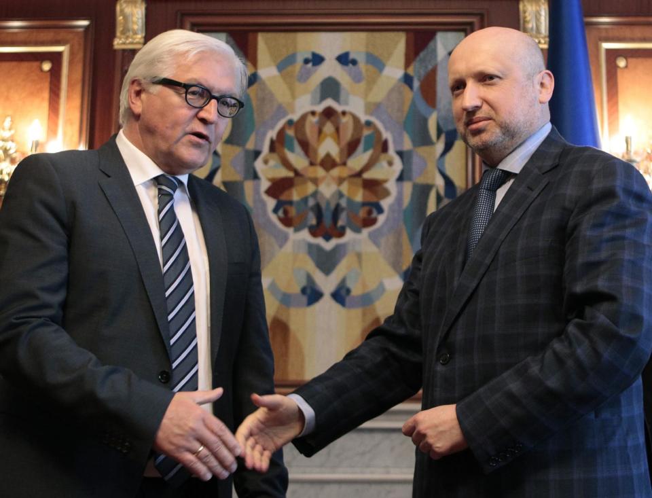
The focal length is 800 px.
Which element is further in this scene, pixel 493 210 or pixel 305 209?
pixel 305 209

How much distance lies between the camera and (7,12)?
3922 millimetres

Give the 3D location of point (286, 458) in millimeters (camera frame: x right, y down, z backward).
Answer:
(-175, 922, -3520)

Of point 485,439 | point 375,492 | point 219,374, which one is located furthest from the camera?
point 375,492

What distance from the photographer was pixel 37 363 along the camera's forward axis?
5.42ft

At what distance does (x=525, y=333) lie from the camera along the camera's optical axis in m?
1.70

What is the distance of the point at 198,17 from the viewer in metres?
3.86

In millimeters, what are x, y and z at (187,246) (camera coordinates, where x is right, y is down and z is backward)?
(-345, -7, -1994)

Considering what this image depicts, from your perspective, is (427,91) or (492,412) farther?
(427,91)

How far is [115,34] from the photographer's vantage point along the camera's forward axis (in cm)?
385

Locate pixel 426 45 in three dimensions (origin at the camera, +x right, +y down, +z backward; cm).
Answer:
(48, -97, -379)

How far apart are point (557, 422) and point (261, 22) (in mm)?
2780

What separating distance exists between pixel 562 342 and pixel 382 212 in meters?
2.13

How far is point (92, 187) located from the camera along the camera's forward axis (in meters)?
1.90

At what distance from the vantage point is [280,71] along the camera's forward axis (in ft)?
12.5

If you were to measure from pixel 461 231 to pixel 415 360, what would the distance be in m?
0.38

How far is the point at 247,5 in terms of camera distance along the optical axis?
3.84 metres

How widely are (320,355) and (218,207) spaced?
160 centimetres

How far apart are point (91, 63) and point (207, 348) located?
7.85 feet

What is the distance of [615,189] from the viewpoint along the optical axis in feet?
5.54

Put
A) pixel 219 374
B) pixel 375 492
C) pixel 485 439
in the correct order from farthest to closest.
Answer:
1. pixel 375 492
2. pixel 219 374
3. pixel 485 439

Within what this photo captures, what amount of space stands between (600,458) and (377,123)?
7.84 feet
